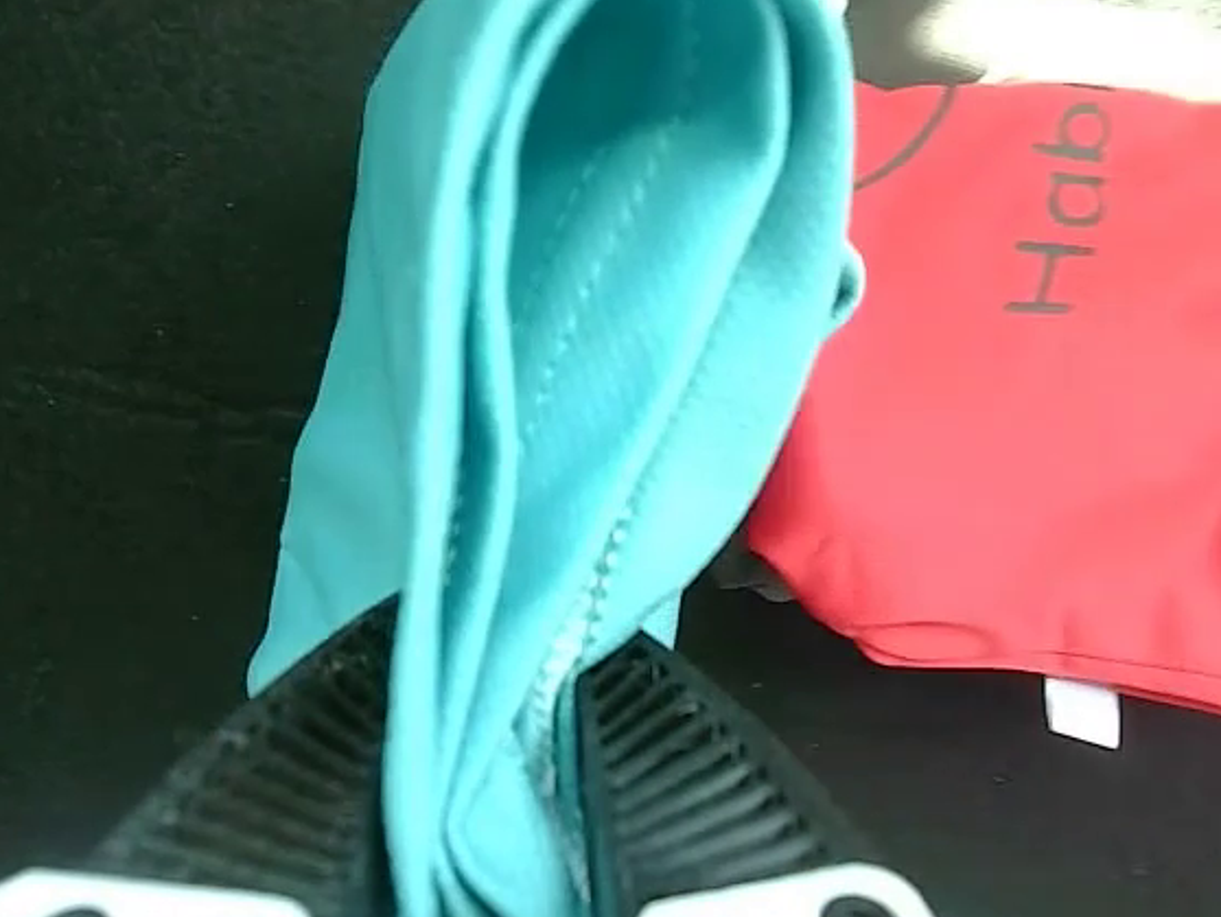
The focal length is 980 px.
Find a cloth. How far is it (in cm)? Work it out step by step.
Position in the image: (1003, 491)
Edges: (992, 86), (992, 666)
Size in the image = 666 - 86 = 580 px
True size ≈ 12.8 cm
Depth = focal length · true size / size in the image = 980 · 12.8 / 580 = 21.6 cm
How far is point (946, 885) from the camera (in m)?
0.287
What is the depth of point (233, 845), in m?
0.085
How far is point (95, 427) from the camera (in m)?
0.249
